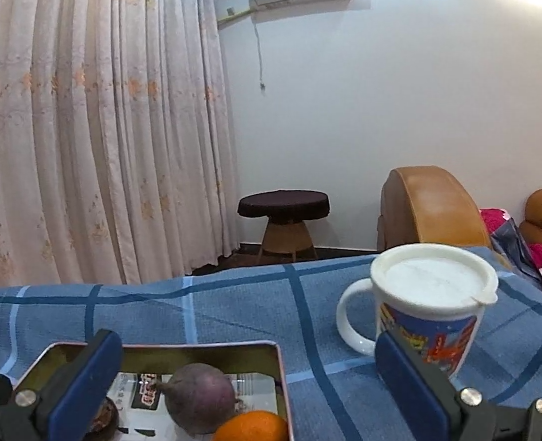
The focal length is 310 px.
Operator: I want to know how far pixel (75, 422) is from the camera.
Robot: around 5.8 cm
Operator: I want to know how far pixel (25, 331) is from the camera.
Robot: around 23.1 cm
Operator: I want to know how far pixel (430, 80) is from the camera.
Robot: around 192.3 cm
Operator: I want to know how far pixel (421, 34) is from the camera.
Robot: around 182.8 cm
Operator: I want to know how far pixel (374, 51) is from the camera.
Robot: around 200.4 cm
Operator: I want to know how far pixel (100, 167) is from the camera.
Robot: around 128.2 cm
